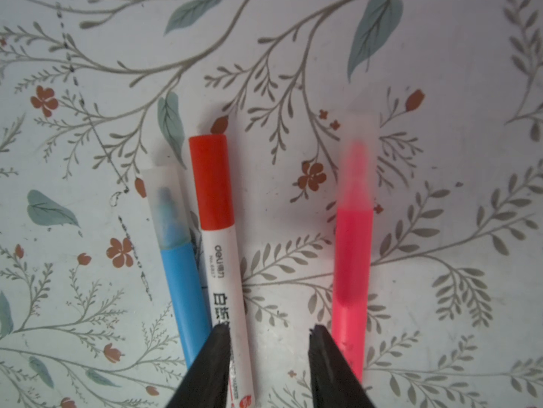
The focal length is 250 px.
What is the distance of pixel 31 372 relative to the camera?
0.528 feet

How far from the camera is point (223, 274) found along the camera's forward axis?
0.11 m

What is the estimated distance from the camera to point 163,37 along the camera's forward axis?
11.1 centimetres

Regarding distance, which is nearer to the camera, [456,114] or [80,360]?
[456,114]

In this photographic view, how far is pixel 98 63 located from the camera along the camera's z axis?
0.385 ft

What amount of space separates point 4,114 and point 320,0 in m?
0.17

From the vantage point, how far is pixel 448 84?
0.329 ft

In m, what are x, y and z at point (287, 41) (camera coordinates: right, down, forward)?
(0.007, -0.065, 0.105)

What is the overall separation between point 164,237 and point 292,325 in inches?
2.98

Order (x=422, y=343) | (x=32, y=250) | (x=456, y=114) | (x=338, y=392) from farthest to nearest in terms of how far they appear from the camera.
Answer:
(x=32, y=250)
(x=422, y=343)
(x=456, y=114)
(x=338, y=392)

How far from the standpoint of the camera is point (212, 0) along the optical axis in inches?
4.16

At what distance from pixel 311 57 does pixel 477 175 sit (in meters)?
0.08

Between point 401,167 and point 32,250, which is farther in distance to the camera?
point 32,250

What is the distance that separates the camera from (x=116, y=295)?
141 mm

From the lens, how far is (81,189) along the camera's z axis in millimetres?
131

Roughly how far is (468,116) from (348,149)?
0.159 feet

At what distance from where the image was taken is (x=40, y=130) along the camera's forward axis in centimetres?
12.8

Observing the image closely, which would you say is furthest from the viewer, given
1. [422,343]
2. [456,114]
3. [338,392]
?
[422,343]

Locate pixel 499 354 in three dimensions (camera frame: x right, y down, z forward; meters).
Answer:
(0.106, 0.065, 0.119)

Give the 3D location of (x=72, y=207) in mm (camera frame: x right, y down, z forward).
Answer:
(-107, 2, 134)

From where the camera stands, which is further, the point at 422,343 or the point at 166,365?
the point at 166,365

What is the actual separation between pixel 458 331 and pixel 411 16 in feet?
0.43

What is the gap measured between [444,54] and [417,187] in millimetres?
51
